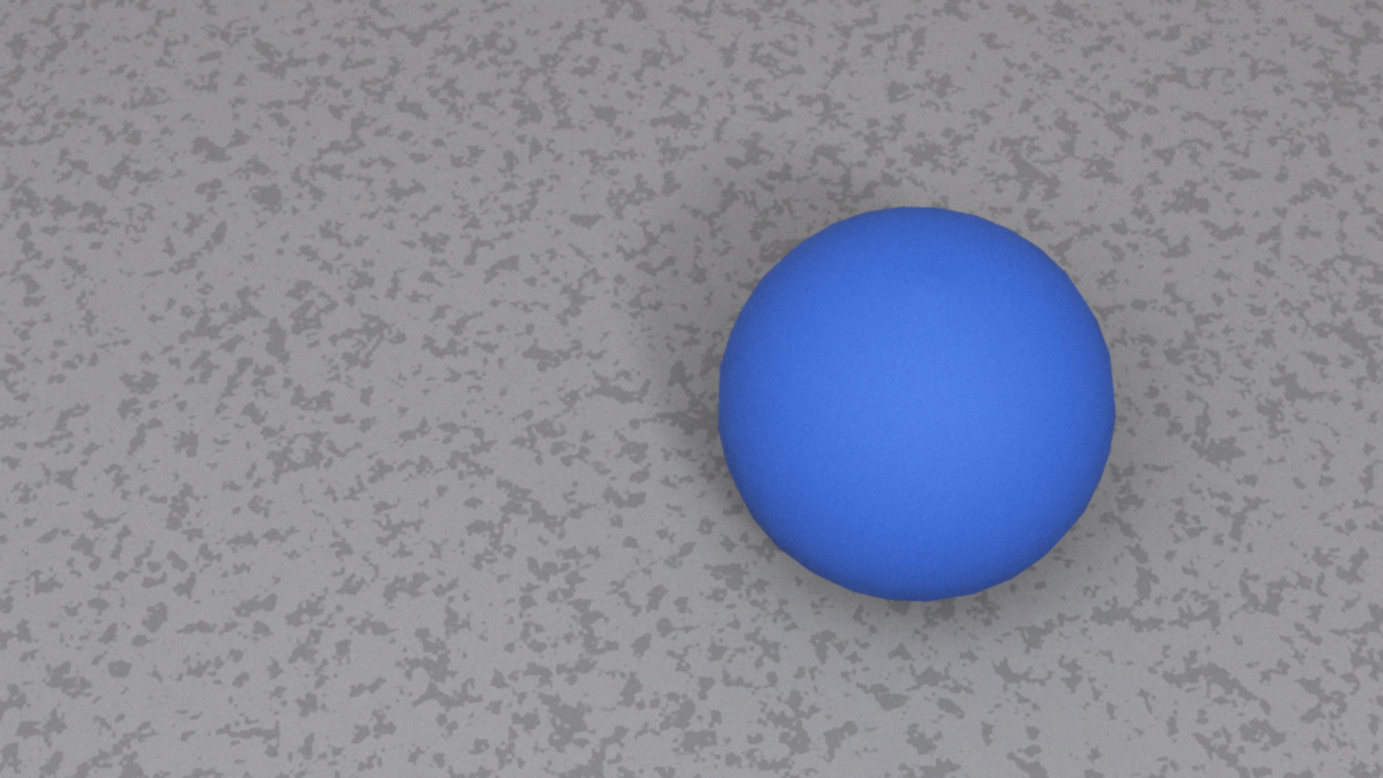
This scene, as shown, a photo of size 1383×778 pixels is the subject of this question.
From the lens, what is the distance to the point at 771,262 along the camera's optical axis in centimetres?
34.1

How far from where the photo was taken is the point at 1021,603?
30.5 centimetres

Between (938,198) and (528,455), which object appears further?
(938,198)

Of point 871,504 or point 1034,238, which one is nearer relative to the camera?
point 871,504

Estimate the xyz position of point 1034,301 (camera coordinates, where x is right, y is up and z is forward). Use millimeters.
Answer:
(46, 12, 270)

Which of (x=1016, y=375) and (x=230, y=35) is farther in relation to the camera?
(x=230, y=35)

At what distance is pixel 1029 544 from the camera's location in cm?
27.5

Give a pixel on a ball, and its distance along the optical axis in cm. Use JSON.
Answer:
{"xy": [916, 404], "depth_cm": 26.3}

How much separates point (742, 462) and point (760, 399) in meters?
0.011

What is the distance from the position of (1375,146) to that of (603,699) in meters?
0.171

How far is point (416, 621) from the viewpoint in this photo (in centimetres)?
30.3

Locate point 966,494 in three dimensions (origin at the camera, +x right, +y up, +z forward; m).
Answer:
(0.036, -0.014, 0.266)

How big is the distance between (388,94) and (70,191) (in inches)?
2.26

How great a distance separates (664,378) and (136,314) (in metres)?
0.088

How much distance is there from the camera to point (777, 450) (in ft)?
0.894

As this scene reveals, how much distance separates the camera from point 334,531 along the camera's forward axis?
1.022 feet

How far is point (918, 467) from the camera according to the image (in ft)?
0.866

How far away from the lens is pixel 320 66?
36.5 cm
